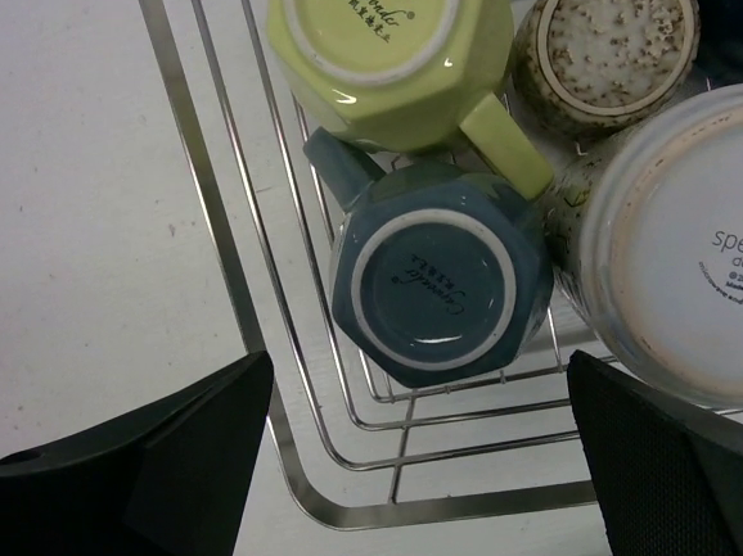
To stop the yellow-green mug @ (395, 62) from being pushed sideways into the small speckled cup @ (604, 45), which side of the yellow-green mug @ (395, 62) should a stopper go on, left or right, as the camera sees it?
right
A box must be placed so both the yellow-green mug @ (395, 62) and the small speckled cup @ (604, 45) are to its right in the image. Which one should it sit just beside, the small speckled cup @ (604, 45) or the yellow-green mug @ (395, 62)?
the yellow-green mug
